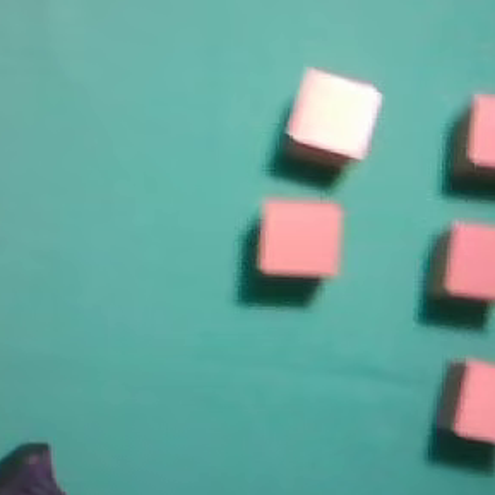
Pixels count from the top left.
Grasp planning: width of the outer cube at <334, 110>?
About 1.3 inches.
